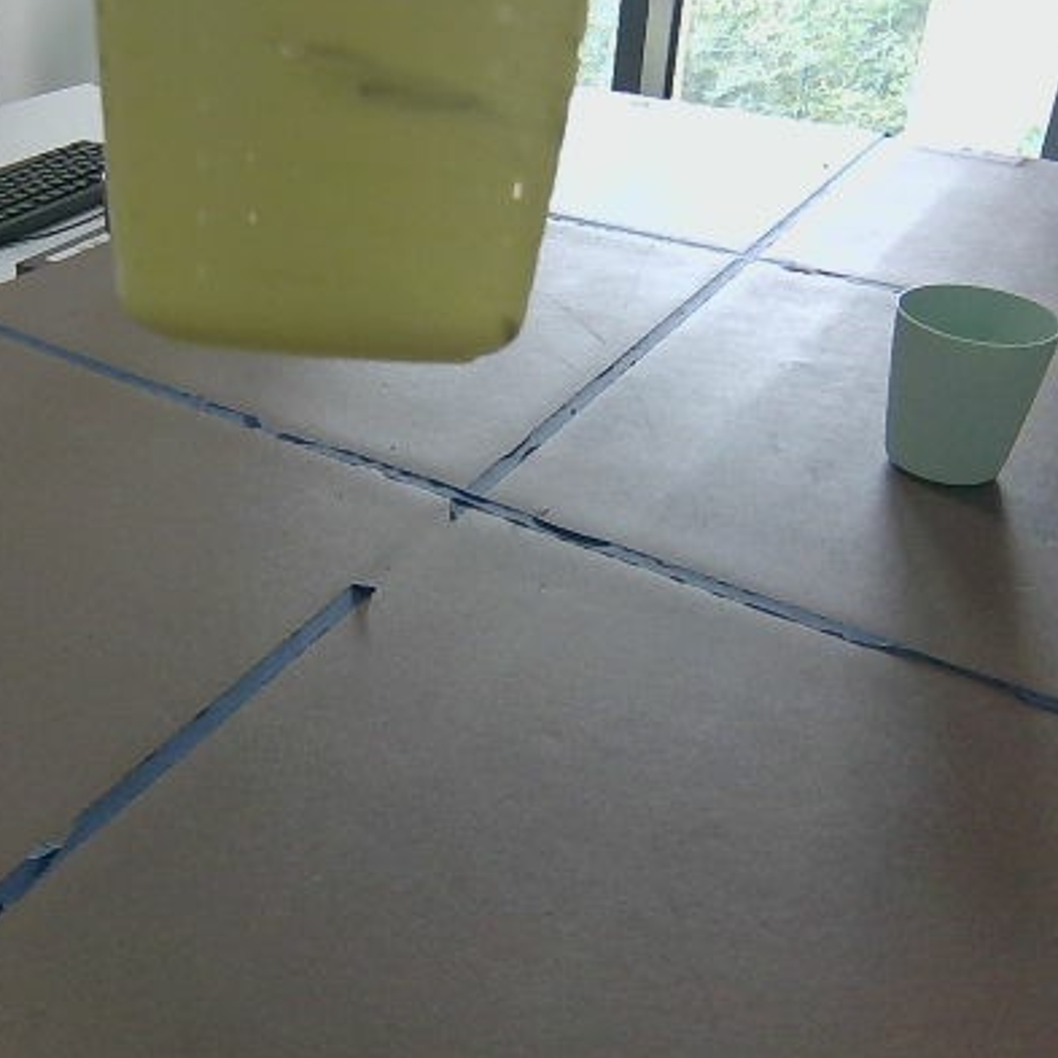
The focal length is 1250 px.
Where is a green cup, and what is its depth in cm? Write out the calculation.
Position in the image: (970, 354)
Endpoints: (957, 482), (983, 290)
Apparent size = sqrt((983 - 957)^2 + (482 - 290)^2) = 194 px
Physical size ≈ 9.9 cm
Depth = focal length * physical size / apparent size = 1250 * 9.9 / 194 = 63.8 cm
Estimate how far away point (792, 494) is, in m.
0.620
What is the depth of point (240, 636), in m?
0.521
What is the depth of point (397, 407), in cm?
70.1
